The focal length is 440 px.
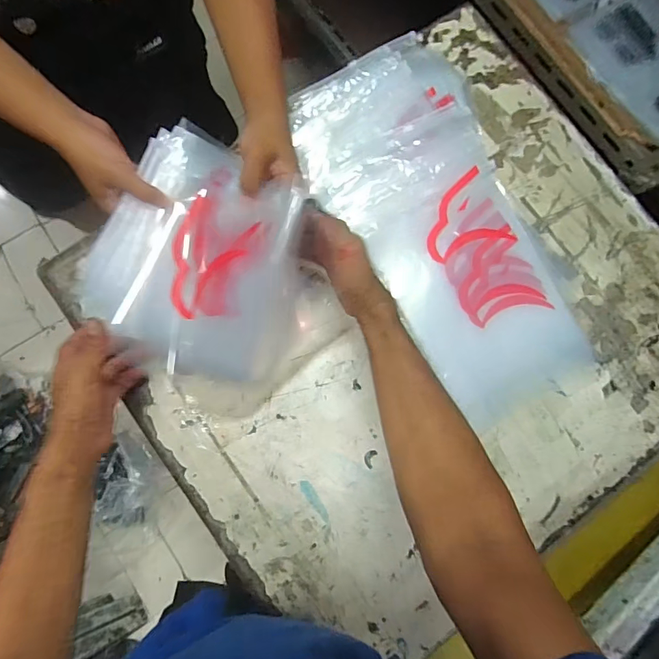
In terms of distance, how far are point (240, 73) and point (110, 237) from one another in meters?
0.228

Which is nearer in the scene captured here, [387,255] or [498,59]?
[387,255]

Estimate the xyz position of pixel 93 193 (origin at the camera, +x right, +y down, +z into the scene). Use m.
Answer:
(-0.257, -0.148, 0.475)

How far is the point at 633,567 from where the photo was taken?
0.487 metres

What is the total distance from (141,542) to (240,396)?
93.3 cm

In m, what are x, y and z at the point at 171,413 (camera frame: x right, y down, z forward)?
(-0.190, 0.101, 0.525)

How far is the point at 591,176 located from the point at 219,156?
0.497m

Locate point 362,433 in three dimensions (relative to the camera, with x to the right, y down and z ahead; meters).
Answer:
(0.041, 0.127, 0.534)

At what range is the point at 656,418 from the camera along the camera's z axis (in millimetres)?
555

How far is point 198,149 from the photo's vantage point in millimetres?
509

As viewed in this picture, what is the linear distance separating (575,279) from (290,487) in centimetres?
45.7

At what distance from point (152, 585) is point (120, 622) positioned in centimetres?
14.2

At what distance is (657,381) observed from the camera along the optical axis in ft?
1.852

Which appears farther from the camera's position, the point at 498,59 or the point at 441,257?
the point at 498,59

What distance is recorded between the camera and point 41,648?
1.057ft

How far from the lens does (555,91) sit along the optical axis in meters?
0.608

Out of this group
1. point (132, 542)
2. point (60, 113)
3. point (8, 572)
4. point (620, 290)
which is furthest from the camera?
point (132, 542)

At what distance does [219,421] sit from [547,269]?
46.4 centimetres

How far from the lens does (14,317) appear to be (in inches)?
51.56

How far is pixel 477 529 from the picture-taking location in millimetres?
326

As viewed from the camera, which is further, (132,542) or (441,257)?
(132,542)

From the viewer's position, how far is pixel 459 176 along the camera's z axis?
1.821ft

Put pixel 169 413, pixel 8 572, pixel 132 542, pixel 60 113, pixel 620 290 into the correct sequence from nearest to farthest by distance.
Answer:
pixel 8 572 → pixel 60 113 → pixel 169 413 → pixel 620 290 → pixel 132 542
